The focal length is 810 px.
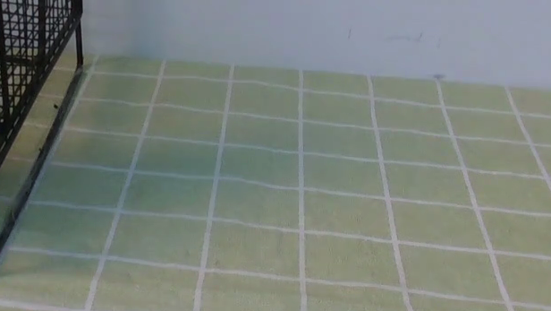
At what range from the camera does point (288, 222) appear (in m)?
0.43

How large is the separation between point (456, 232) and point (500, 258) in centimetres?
2.6

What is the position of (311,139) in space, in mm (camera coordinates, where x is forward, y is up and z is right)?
(510, 10, 22)

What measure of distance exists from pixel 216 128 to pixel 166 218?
107 millimetres

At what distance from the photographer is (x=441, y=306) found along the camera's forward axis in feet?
1.27

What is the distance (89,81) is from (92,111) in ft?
0.14

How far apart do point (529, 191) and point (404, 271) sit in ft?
0.41

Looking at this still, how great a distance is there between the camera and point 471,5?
1.908 feet

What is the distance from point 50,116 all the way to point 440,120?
0.25m

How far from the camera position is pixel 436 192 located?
0.48m

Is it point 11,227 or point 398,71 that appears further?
point 398,71

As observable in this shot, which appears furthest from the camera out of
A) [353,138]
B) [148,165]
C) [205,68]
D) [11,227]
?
[205,68]

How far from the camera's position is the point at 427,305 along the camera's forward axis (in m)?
0.39

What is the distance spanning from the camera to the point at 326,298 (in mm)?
377

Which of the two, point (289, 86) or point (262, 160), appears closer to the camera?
point (262, 160)

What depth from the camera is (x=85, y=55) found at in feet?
1.88

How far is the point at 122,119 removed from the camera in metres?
0.50

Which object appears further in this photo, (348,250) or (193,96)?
(193,96)

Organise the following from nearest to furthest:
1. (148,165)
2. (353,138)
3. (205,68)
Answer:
(148,165)
(353,138)
(205,68)

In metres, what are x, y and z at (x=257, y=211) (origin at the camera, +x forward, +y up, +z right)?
(0.431, -0.030, -0.010)

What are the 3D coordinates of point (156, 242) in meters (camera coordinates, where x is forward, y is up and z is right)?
(0.393, -0.043, -0.058)

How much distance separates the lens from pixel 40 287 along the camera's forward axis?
0.35 m

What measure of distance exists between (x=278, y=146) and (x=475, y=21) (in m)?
0.18
